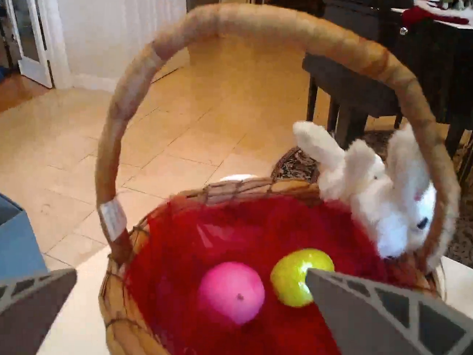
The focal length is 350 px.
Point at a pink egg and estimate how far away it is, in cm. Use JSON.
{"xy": [231, 291], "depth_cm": 20.9}
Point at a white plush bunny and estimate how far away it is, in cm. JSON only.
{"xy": [390, 198], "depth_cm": 23.3}
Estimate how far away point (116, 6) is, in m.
2.758
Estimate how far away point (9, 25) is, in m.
3.512
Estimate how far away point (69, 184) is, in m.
1.950
